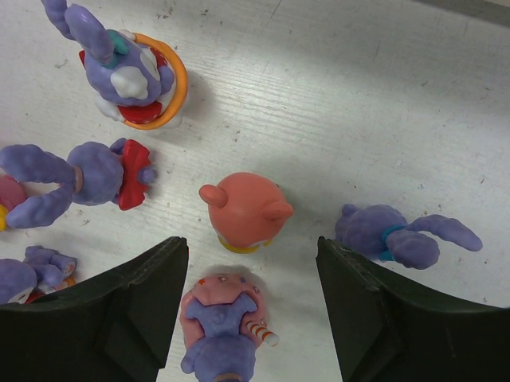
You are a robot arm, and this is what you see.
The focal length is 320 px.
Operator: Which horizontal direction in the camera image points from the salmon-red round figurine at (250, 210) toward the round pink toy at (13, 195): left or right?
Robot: left
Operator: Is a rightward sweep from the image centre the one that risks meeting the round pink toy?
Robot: no
